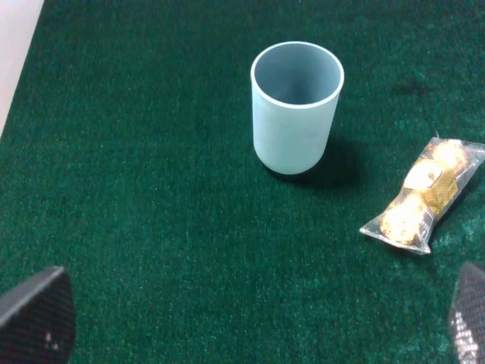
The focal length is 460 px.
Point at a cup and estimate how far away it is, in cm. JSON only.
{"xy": [295, 105], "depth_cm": 34.1}
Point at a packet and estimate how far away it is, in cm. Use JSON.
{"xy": [420, 197], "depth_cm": 38.2}
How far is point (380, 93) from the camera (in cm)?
48.6
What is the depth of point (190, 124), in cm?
46.4
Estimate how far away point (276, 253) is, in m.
0.388
